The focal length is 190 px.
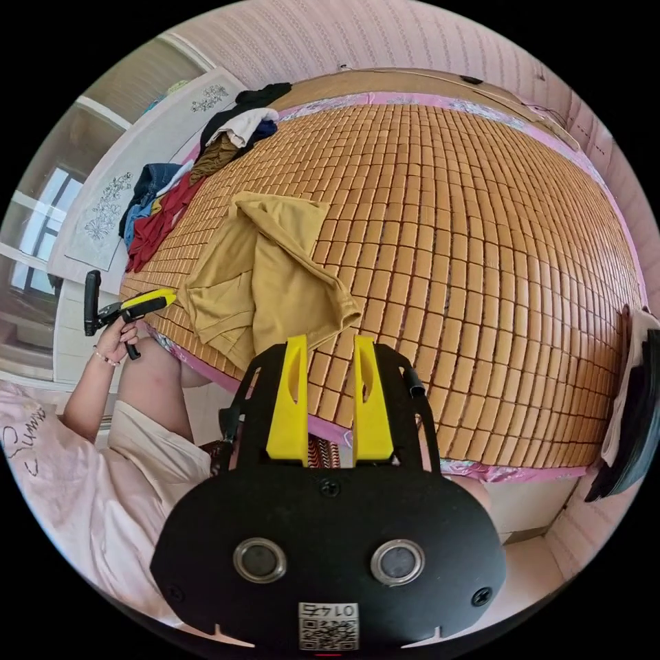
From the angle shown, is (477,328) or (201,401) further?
(201,401)

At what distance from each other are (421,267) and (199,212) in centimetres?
55.6

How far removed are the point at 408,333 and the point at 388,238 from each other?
0.392 feet

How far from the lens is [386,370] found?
8.8cm

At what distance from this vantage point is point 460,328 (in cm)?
17.5

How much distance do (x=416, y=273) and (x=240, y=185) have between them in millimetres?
445

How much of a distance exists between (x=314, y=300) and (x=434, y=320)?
0.453 ft

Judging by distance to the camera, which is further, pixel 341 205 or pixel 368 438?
pixel 341 205

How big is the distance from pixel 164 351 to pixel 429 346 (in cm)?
54.2

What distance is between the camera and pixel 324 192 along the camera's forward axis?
0.261 m

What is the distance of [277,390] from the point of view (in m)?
0.079

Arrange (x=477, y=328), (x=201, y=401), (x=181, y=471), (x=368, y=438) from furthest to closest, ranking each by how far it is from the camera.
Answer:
(x=201, y=401)
(x=181, y=471)
(x=477, y=328)
(x=368, y=438)

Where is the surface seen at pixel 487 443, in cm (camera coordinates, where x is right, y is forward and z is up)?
(16.9, 14.6, -11.5)

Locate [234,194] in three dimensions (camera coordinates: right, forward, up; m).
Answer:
(-0.222, 0.341, 0.327)

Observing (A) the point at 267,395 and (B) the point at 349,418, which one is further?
(B) the point at 349,418

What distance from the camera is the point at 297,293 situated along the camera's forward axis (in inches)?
9.28

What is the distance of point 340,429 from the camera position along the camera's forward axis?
0.201m

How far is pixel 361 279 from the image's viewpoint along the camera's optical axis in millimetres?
214

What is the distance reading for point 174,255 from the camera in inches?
14.74

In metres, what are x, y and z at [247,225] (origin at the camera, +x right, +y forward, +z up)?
(-0.148, 0.291, 0.195)

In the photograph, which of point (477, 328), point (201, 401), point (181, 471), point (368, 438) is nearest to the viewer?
point (368, 438)

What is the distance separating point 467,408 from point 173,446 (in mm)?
444

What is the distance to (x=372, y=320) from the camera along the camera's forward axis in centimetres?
20.4
